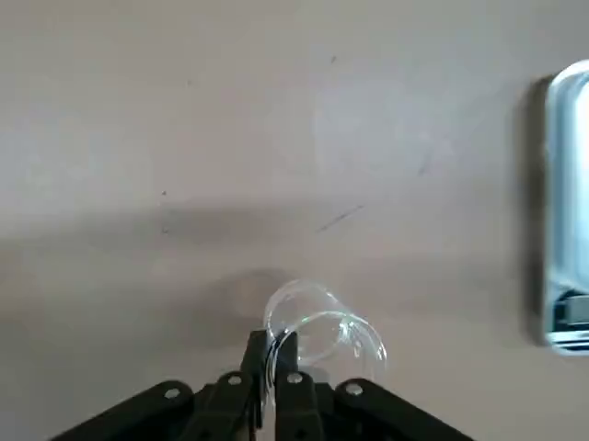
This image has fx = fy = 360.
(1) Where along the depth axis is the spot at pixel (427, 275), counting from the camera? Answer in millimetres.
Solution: 267 mm
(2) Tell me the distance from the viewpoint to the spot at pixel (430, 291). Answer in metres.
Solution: 0.268 m
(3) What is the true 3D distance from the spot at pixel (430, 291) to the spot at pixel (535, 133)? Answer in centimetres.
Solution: 13.6 cm
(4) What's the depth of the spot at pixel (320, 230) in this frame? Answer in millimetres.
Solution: 264 mm
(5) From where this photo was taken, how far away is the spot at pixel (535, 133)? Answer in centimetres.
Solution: 25.2 cm
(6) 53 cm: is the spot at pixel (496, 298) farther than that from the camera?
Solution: No
